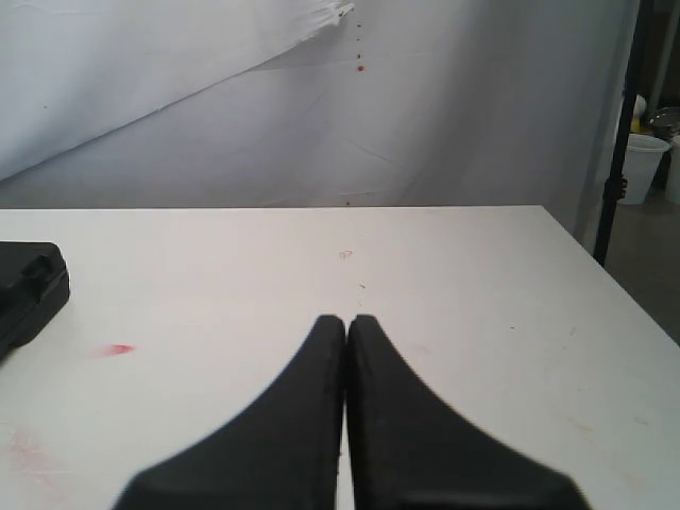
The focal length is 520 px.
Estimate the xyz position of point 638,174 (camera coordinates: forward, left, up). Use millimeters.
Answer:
(2675, -1512, 300)

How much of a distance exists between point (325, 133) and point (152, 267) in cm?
49.5

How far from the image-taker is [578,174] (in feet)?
3.348

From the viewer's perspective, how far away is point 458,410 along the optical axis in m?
0.383

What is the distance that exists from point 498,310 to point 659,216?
2.518 metres

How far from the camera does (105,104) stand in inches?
35.73

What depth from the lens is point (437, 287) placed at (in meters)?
0.533

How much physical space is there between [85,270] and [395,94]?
0.611 metres

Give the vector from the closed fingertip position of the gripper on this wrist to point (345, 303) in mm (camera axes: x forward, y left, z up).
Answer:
(384, -5, -33)

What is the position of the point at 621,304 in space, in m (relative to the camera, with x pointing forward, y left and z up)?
(0.516, -0.275, -0.069)

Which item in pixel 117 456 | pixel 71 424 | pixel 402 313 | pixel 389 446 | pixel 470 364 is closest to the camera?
pixel 389 446

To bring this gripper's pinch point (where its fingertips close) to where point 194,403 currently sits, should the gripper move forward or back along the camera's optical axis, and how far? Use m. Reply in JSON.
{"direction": "forward", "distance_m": 0.264}

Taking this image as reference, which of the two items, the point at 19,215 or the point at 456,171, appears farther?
the point at 456,171

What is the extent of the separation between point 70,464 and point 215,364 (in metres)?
0.119

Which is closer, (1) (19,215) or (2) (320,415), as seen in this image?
(2) (320,415)

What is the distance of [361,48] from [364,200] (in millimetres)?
282

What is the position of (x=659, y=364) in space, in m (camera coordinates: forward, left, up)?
(0.436, -0.264, -0.108)

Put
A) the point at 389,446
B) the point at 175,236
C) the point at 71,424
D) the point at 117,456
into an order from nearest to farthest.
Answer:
the point at 389,446 < the point at 117,456 < the point at 71,424 < the point at 175,236

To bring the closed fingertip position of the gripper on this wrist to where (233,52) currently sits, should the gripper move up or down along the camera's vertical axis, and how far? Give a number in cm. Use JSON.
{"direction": "up", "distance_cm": 34.0}

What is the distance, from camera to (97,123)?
921 mm

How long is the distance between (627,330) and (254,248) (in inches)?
15.16

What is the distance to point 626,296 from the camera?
529mm

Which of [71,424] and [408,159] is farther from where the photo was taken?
[408,159]

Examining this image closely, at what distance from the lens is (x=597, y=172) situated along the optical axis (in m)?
1.000

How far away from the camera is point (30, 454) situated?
0.340 meters

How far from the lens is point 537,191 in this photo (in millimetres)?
1035

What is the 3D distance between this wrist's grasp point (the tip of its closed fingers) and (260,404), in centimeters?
4.5
